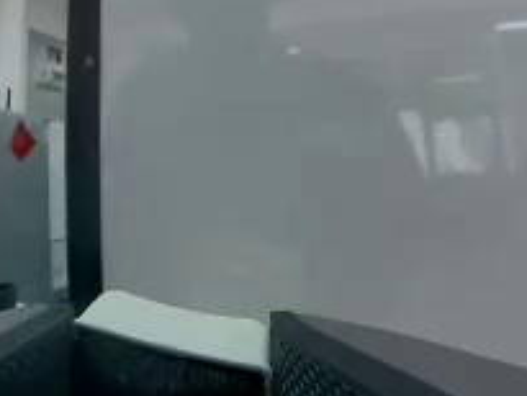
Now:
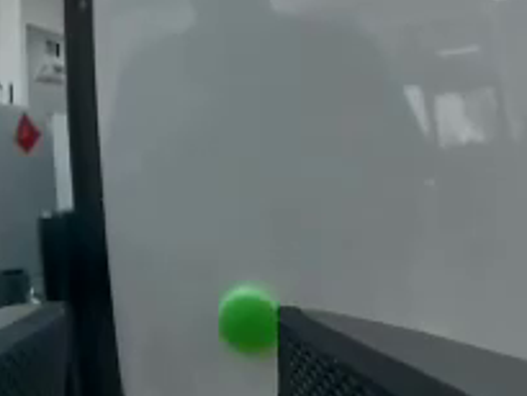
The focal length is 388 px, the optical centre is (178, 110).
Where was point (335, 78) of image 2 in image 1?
[391, 184]
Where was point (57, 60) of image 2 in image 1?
[58, 67]
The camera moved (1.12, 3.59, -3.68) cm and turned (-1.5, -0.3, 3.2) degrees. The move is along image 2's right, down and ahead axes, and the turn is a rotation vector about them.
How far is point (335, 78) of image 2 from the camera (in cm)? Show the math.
In image 1: (391, 184)
Lens distortion: too large to triangulate
Estimated depth ~ 17.8 cm
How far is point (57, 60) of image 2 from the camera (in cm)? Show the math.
In image 1: (58, 67)
Lens distortion: small
Without the rotation = (58, 67) rotated by (1.5, 0.3, -3.2) degrees = (57, 63)
Disparity in y = 63 - 60 = 3 px, too small to triangulate
Estimated depth ~ 307.5 cm
